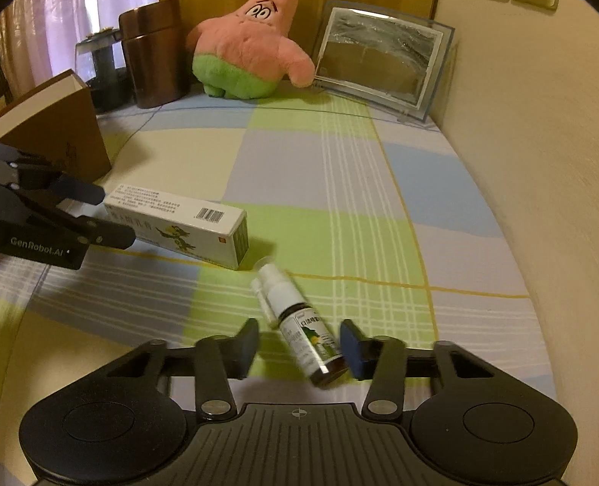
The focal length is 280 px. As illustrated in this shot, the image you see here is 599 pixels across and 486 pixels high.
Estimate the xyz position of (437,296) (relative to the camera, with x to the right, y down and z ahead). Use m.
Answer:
(0.107, 0.040, 0.199)

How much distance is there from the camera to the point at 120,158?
304 millimetres

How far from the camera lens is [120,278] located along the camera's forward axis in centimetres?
19.2

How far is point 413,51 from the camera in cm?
33.5

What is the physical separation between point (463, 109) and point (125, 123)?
1.695 ft

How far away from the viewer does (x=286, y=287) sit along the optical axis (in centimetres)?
17.4

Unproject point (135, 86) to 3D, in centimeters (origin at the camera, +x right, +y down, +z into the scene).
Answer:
(-28.5, -27.9, 38.2)

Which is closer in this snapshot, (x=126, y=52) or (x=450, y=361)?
(x=450, y=361)

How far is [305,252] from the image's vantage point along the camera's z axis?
21.9 centimetres

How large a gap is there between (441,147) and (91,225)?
40.9 cm

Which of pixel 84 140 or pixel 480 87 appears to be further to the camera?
pixel 480 87

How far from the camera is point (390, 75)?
374 millimetres

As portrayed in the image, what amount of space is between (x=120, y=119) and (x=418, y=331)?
52.2 cm

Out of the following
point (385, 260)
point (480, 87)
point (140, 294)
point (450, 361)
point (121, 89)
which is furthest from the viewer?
point (121, 89)

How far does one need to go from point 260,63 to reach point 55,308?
38.7cm

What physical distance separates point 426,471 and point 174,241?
207 mm

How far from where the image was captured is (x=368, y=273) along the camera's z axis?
0.21 m

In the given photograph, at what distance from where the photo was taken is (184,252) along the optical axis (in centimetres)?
20.8

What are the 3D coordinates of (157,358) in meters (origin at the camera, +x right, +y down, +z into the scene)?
(-0.043, 0.035, 0.073)

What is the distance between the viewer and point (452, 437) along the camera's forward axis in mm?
42

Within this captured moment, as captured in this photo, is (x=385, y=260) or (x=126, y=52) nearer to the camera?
(x=385, y=260)

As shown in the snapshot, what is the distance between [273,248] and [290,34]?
1.342ft

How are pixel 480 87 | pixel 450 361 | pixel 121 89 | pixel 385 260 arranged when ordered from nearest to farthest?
pixel 450 361 < pixel 385 260 < pixel 480 87 < pixel 121 89
